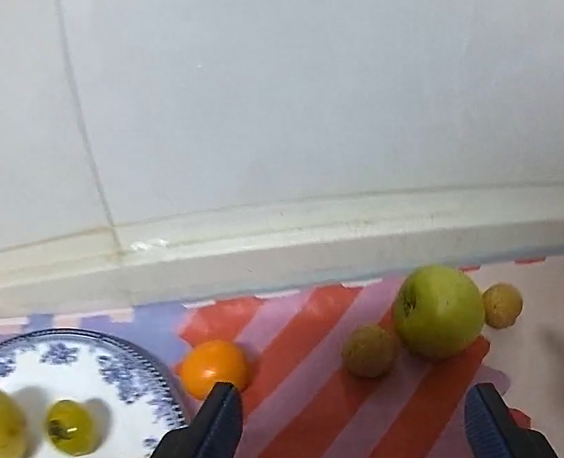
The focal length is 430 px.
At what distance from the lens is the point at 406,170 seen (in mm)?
242

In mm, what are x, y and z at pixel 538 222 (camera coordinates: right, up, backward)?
(171, 8, -248)

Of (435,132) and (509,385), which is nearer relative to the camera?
(509,385)

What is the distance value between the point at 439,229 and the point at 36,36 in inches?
10.19

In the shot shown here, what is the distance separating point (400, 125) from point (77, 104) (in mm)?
178

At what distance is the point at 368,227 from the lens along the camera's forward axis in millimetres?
251

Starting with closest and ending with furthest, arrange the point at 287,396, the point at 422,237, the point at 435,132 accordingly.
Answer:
the point at 287,396
the point at 435,132
the point at 422,237

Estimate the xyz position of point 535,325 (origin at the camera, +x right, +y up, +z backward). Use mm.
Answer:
(155, -57, -223)

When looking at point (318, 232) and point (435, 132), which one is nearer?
point (435, 132)

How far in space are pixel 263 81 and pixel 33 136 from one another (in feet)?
0.440

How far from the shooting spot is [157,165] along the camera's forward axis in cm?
23.0

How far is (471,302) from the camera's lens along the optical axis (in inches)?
7.79

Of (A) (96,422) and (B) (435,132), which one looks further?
(B) (435,132)

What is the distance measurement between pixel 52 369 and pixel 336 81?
0.234 m

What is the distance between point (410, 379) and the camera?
8.12 inches

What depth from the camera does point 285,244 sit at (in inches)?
9.78

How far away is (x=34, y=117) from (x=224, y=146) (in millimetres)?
114

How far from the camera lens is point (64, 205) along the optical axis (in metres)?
0.237

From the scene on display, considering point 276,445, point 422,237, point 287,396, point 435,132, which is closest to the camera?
point 276,445

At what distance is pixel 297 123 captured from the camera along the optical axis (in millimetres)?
223

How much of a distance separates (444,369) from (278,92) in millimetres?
172

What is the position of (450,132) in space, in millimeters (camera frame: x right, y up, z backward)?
(95, 58, -229)

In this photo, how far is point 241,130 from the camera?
223 millimetres
